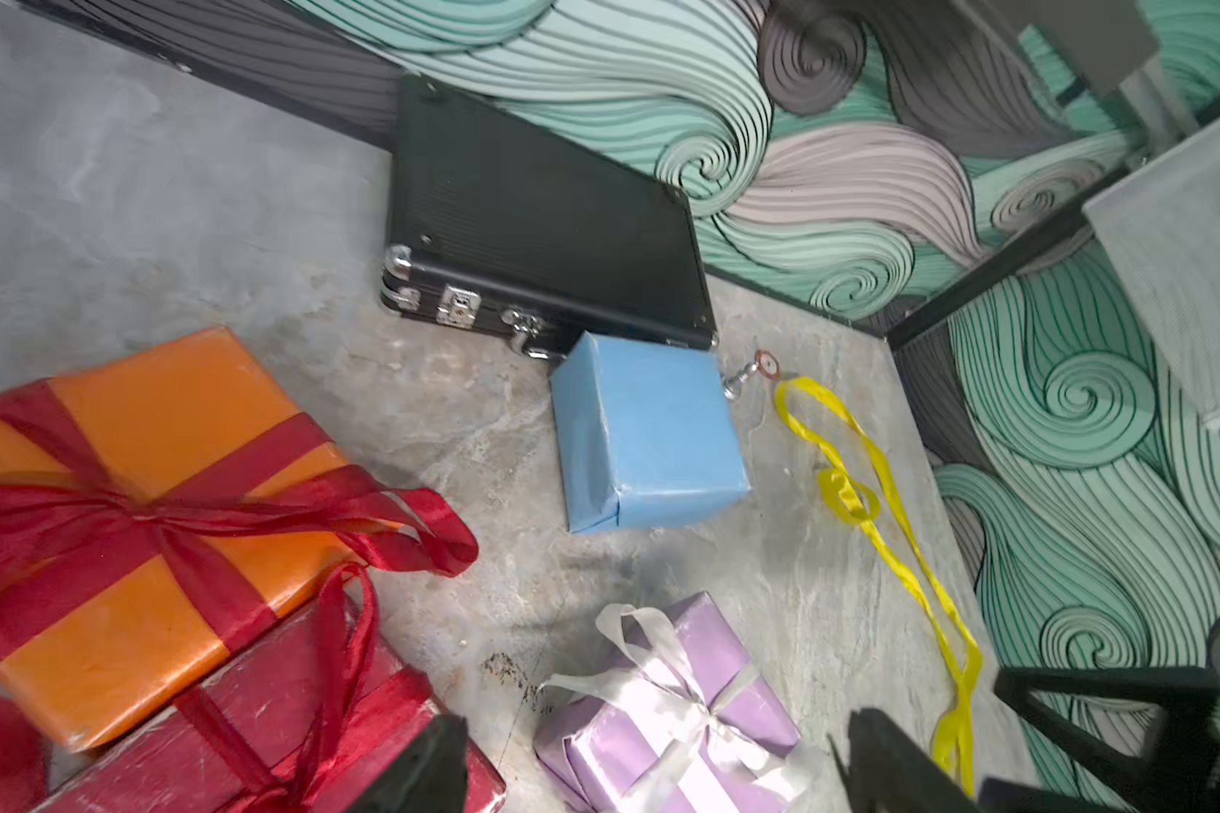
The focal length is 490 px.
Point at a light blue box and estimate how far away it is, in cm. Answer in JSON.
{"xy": [648, 440], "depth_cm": 37.5}
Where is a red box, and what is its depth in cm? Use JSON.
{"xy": [161, 784], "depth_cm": 18.8}
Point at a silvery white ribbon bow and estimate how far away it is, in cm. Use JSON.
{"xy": [658, 696], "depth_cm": 30.1}
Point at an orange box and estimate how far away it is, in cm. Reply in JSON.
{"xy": [180, 406], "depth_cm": 23.5}
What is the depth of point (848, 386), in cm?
72.4
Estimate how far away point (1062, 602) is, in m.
0.653
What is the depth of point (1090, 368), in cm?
66.2
